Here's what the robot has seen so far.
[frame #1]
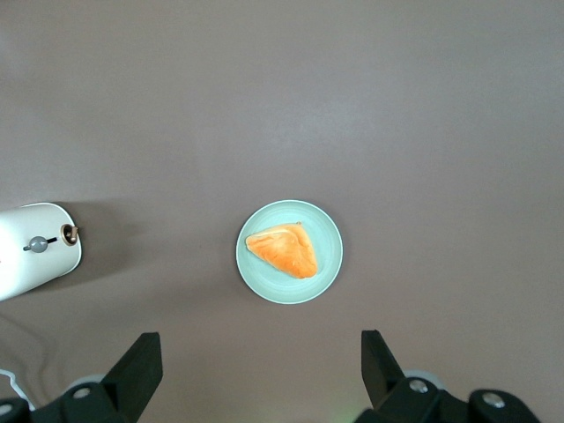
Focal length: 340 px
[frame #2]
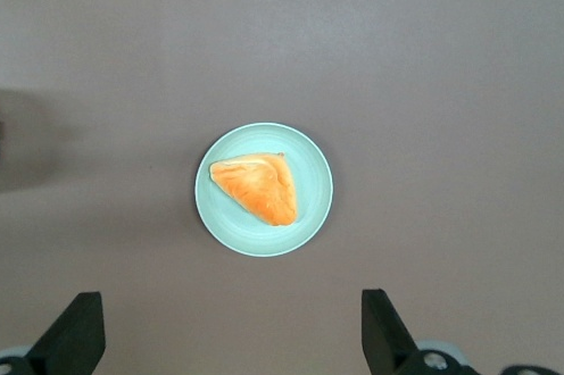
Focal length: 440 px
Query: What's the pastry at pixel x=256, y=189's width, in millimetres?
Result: Around 93 mm across.
